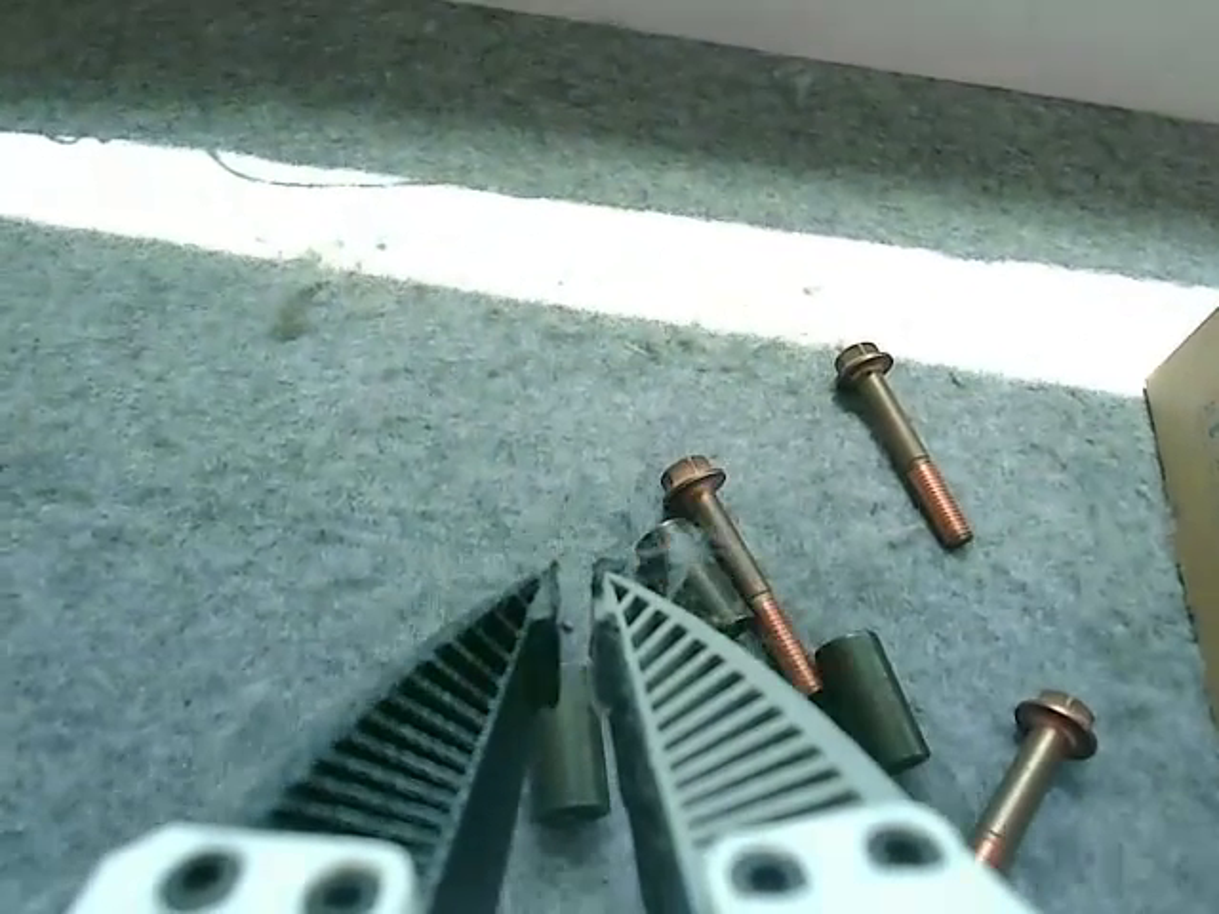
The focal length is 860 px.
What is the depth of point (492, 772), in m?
0.095
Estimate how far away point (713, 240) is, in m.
0.335
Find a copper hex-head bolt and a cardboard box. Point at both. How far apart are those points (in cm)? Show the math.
Copper hex-head bolt: at (861, 366), depth ≈ 28.6 cm
Cardboard box: at (1183, 389), depth ≈ 29.9 cm
Gap in the image plane ≈ 11.6 cm
Depth gap = 29.9 − 28.6 = 1.3 cm
Total distance = √(gap in the image plane² + depth gap²) = √(11.6² + 1.3²) = 11.7 cm
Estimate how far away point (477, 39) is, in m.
0.392
